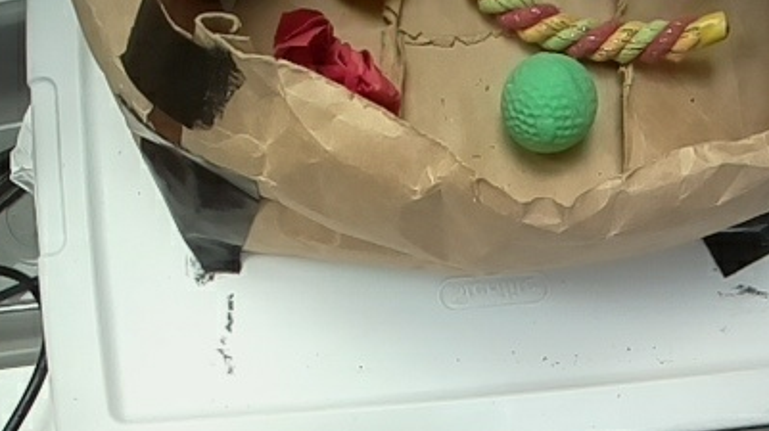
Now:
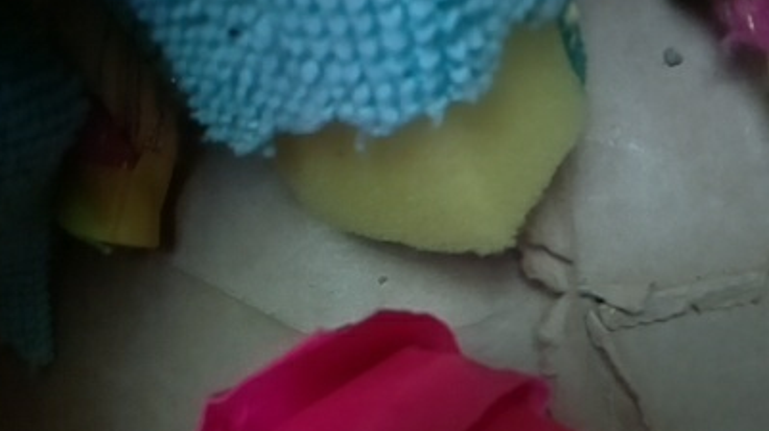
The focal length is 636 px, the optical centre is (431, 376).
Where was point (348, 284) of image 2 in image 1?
[331, 14]
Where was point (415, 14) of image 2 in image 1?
out of view
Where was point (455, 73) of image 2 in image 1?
out of view
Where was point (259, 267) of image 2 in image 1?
[305, 2]
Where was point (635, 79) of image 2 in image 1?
out of view
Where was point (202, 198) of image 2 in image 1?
out of view
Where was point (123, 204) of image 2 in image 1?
out of view
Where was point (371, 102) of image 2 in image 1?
out of view
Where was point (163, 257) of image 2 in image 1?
out of view
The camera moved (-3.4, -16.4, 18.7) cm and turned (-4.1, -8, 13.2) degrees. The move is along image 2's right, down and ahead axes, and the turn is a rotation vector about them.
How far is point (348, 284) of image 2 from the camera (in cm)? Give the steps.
In image 1: (331, 14)
Lens distortion: too large to triangulate
Depth ≈ 9.2 cm
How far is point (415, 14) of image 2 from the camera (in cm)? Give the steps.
In image 1: out of view, so can't triangulate
Depth ≈ 4.8 cm
